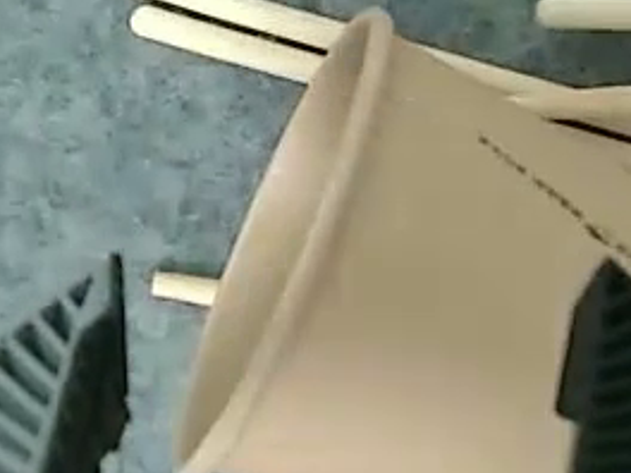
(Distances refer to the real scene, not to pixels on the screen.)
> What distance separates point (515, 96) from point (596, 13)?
0.020 metres
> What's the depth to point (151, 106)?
0.188 metres
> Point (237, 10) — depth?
0.182 metres
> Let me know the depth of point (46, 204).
0.193 metres
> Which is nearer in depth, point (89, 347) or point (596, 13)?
point (89, 347)
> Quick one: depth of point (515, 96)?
0.185 metres
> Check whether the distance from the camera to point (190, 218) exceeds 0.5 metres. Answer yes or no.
no
